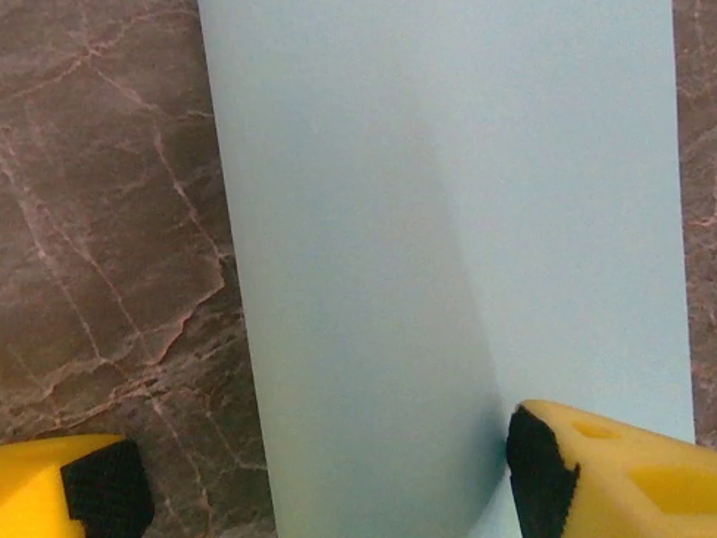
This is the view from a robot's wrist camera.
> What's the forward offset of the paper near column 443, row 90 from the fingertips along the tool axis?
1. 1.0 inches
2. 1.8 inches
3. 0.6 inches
1.
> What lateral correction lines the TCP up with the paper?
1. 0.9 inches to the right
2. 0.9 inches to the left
1.
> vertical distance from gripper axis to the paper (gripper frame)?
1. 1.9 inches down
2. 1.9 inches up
2.
